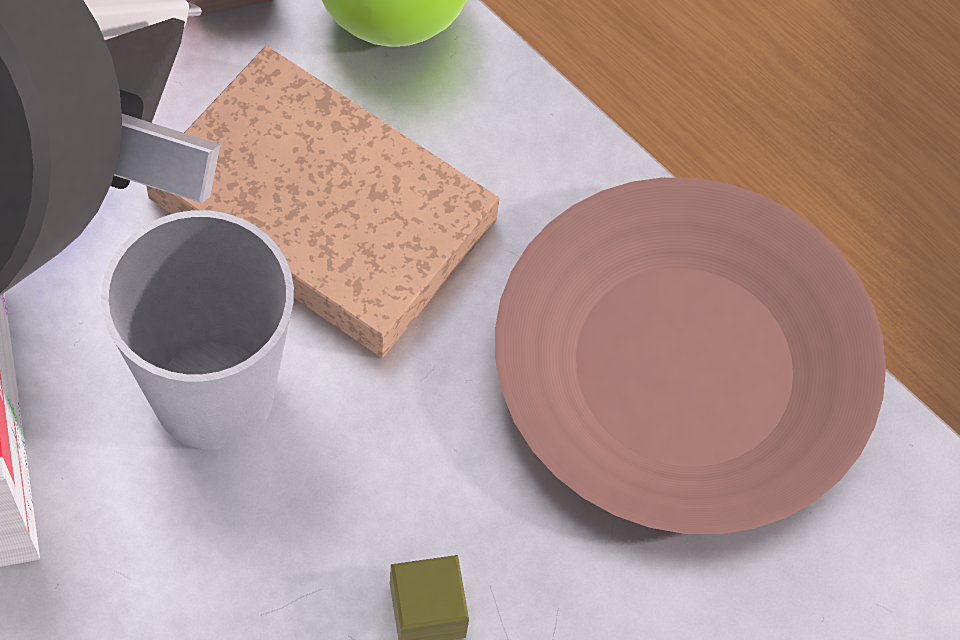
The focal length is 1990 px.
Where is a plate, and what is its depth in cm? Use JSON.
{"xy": [690, 355], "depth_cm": 89.0}
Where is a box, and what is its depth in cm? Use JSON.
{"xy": [338, 198], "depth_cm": 89.3}
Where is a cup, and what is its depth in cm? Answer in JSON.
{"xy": [201, 322], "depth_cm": 86.5}
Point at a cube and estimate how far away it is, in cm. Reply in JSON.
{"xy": [429, 599], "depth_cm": 80.8}
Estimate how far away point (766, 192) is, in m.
2.030
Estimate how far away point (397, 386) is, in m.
0.880
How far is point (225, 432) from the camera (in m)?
0.840
